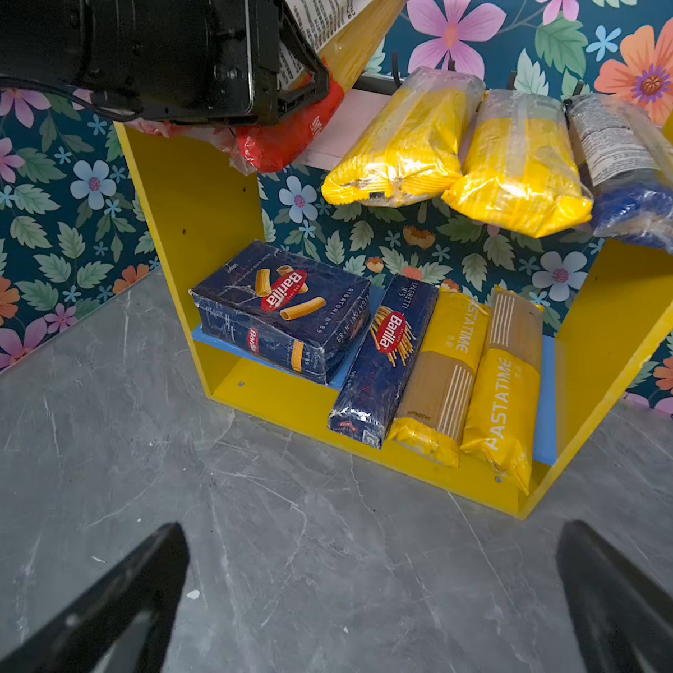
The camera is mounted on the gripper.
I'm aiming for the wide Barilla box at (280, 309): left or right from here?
left
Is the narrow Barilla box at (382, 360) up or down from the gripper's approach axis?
down
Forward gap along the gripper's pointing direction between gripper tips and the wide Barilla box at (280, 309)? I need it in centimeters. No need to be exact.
37 cm
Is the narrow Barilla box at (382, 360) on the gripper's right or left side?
right
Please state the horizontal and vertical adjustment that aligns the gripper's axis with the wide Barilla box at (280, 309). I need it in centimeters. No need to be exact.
left 11 cm, down 11 cm
